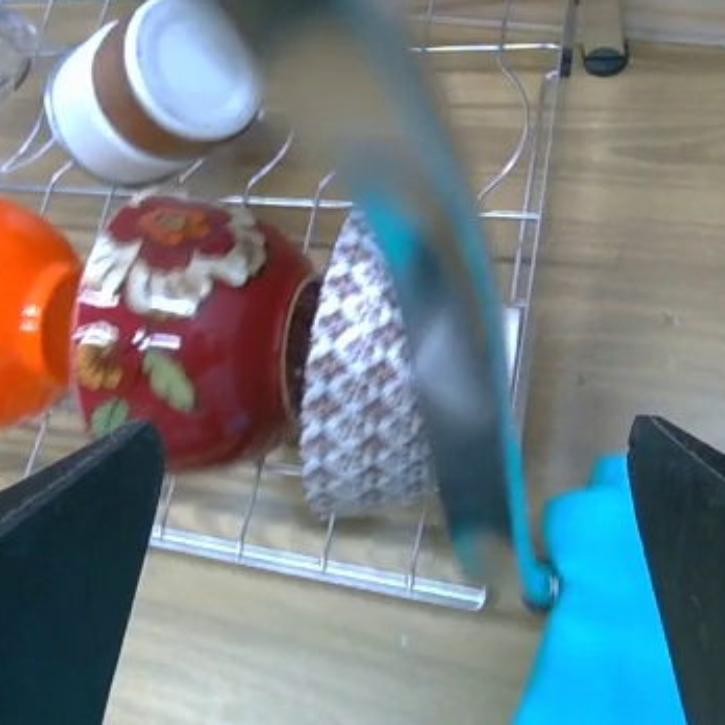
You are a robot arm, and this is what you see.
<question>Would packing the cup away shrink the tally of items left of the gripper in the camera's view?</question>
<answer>Yes</answer>
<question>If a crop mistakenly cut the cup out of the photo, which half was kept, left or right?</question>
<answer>Right</answer>
